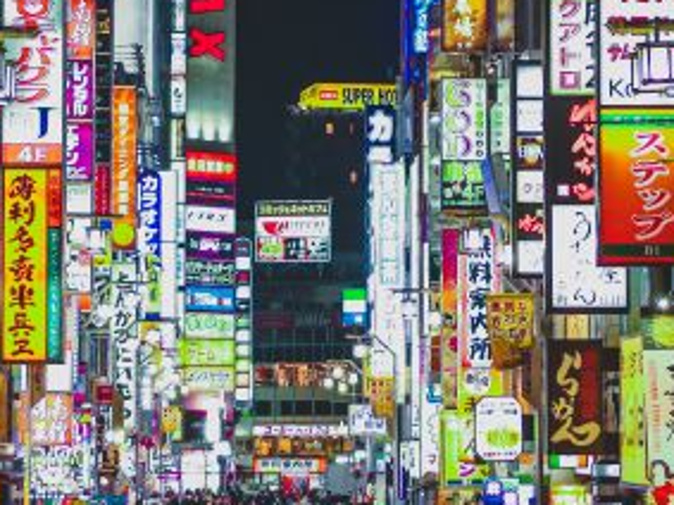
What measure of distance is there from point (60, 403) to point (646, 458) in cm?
2198

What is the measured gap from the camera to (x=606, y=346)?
1691 inches

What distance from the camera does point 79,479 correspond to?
5761 centimetres

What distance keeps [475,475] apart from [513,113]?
11.2 meters

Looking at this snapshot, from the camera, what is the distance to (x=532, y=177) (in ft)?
144

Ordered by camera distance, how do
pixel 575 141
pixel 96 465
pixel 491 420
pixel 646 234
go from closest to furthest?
pixel 646 234 → pixel 575 141 → pixel 491 420 → pixel 96 465

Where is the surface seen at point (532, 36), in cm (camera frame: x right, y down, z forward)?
(446, -493, 5352)

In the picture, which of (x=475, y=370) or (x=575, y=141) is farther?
(x=475, y=370)

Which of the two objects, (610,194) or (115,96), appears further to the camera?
(115,96)

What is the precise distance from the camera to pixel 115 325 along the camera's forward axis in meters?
71.8

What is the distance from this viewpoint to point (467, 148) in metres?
55.7

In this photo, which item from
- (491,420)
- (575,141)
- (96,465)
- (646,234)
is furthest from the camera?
(96,465)

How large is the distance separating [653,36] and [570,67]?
35.1ft

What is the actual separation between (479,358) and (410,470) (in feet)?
85.4

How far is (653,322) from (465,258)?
21.8 m

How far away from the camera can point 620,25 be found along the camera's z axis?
2448 centimetres

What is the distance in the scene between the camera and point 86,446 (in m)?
61.8

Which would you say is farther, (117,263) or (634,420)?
(117,263)

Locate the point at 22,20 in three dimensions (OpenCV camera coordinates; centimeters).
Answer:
(-542, -401, 4015)

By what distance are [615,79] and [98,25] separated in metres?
29.7

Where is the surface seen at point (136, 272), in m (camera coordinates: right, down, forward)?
(-6.80, 0.69, 79.22)

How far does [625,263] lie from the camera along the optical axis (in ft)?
98.7

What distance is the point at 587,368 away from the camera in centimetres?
4025
